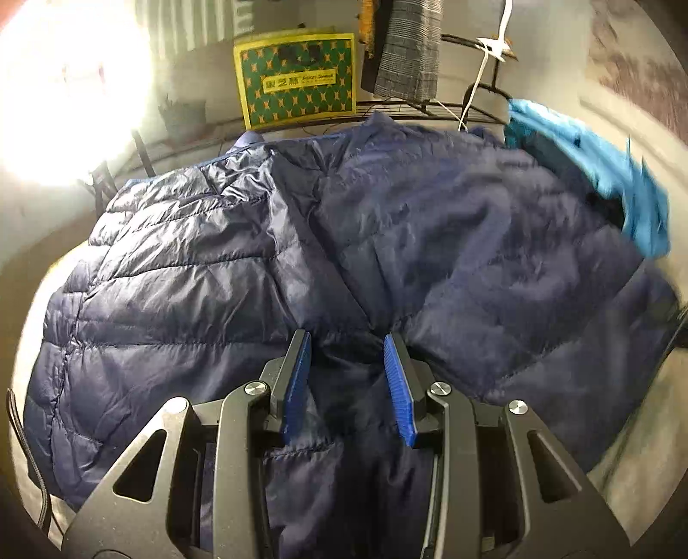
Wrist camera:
[request] Which is the far one, the point at (133, 379) or the yellow-and-green box at pixel (296, 78)?
[reply] the yellow-and-green box at pixel (296, 78)
[request] Find the distance between the point at (213, 191) and the camera. Report lengths in centimetres. Roughly is fine.
[reply] 20 cm
[request] Would the point at (234, 139) be farther from the viewpoint than the navy quilted puffer jacket at pixel (206, 275)? (Y/N)
[reply] Y
[request] I wonder if the point at (408, 108) is further away from the camera than the point at (420, 66). (Y/N)
[reply] Y
[request] What's the length of the vector from the navy quilted puffer jacket at pixel (206, 275) to the yellow-and-green box at pixel (296, 78) (centimetres)? Roughly is fine.
[reply] 67 cm
[request] Depth comparison between the point at (206, 173) and the point at (324, 259): which is farther?
[reply] the point at (206, 173)
[request] Please determine how far apart the point at (324, 259) and the point at (234, 139) are. Report lengths in centimetres. Roughly is fine.
[reply] 68 cm
